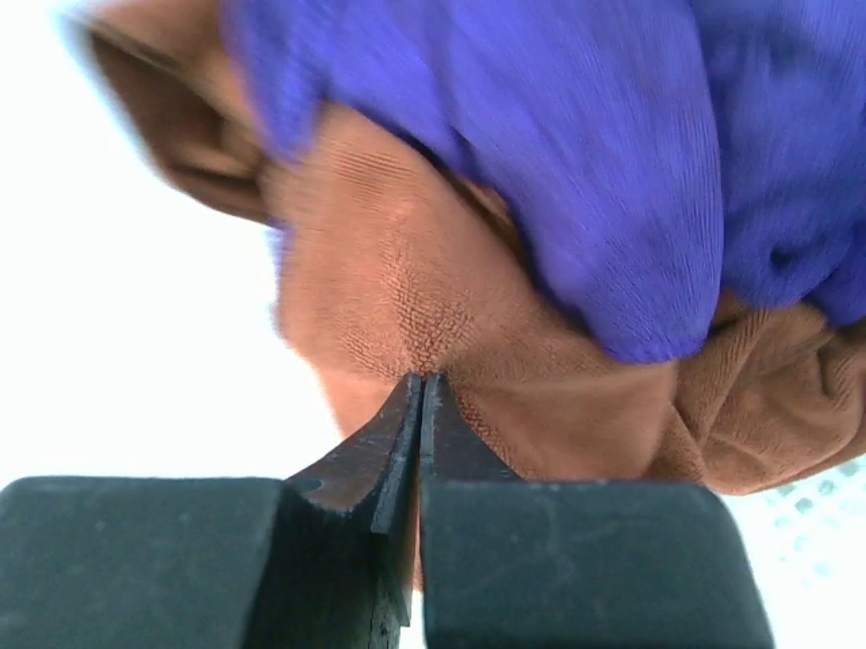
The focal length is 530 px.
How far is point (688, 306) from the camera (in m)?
0.143
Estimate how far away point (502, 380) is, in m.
0.153
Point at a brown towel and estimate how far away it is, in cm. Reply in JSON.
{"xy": [403, 276], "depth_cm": 14.8}
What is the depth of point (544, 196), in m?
0.151
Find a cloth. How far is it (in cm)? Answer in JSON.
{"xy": [582, 108], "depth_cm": 14.1}
